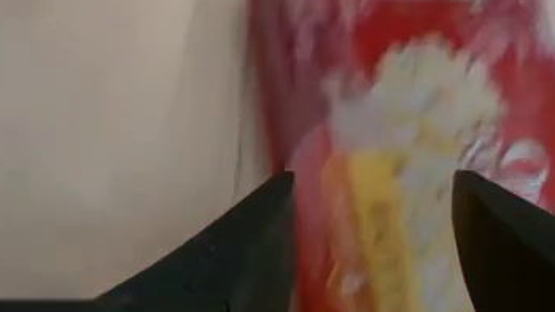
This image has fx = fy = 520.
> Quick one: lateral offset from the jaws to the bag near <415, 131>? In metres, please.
With respect to the gripper tips, the lateral displacement of the bag near <415, 131> is 0.012 m right.
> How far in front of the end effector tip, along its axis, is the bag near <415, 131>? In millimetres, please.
The axial distance from the jaws to the bag near <415, 131> is 31 mm.
